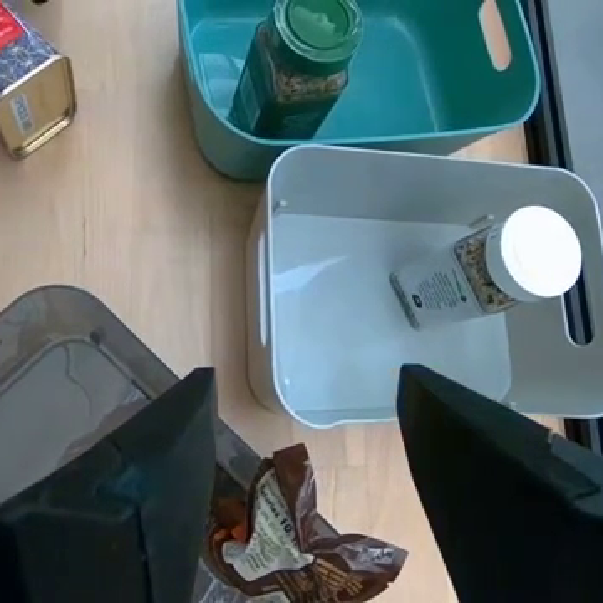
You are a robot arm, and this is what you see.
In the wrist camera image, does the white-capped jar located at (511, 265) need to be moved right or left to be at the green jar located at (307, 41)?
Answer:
left
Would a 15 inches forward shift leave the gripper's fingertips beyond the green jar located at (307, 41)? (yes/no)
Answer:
yes
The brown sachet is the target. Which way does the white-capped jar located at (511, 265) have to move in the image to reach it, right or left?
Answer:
left
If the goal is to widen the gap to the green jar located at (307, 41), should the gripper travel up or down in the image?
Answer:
down
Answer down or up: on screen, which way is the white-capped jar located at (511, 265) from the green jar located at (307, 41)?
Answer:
down
